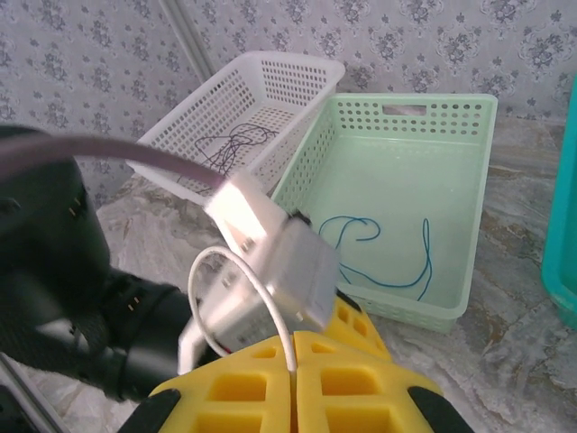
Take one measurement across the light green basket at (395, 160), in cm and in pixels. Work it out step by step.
Physical size ≈ 25.2 cm
Edge pixels: (277, 186), (480, 216)
Apparent size = sqrt((480 - 277)^2 + (216 - 186)^2) = 205 px
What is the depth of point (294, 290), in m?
0.113
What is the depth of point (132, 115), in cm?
79.4
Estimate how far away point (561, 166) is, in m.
0.360
